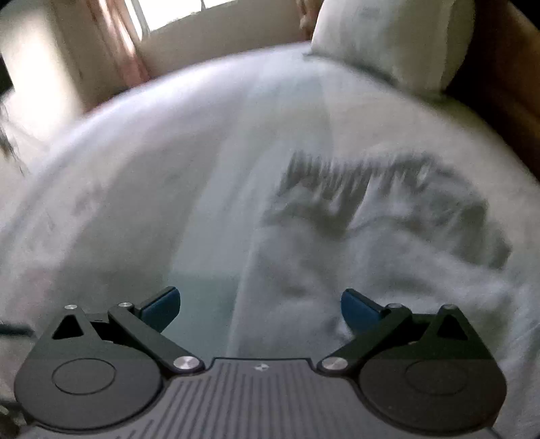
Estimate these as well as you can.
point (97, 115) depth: 44.0 in
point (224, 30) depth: 72.0 in
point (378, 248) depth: 7.2 in
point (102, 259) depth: 10.1 in
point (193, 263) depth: 8.6 in
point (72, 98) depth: 71.1 in
